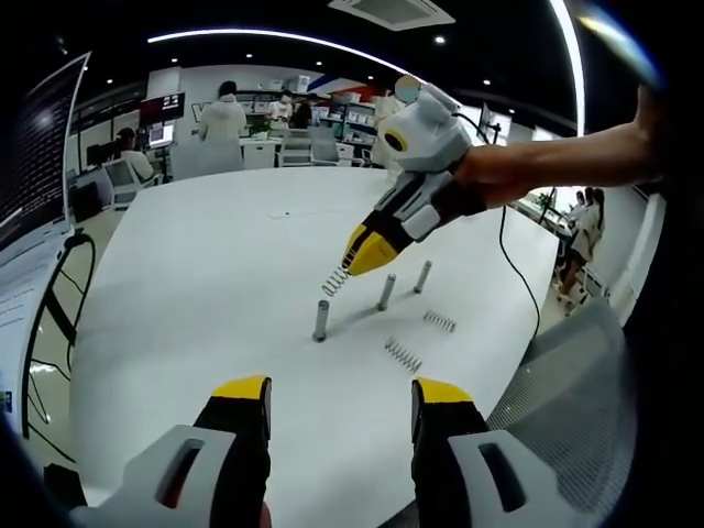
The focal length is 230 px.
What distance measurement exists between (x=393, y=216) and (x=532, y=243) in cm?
104.1

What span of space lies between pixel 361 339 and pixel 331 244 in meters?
0.238

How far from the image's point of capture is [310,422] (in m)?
0.188

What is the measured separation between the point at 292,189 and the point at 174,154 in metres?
0.778

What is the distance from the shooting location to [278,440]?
16.7 cm

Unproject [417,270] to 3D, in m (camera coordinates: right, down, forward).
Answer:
(0.141, -0.008, 0.446)

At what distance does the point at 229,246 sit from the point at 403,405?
15.71 inches

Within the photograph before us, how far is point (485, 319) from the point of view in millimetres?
350

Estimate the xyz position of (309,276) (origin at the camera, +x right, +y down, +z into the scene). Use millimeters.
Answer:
(-60, 4, 375)

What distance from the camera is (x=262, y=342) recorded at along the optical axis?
257 mm

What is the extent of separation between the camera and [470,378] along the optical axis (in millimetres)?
249

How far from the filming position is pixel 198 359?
216mm

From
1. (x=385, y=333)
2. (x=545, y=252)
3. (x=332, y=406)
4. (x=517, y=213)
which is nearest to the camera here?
(x=332, y=406)

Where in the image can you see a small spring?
(336, 278)

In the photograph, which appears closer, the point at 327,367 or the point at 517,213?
the point at 327,367

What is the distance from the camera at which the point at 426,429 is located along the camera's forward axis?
0.216 ft

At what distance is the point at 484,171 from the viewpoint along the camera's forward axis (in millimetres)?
179
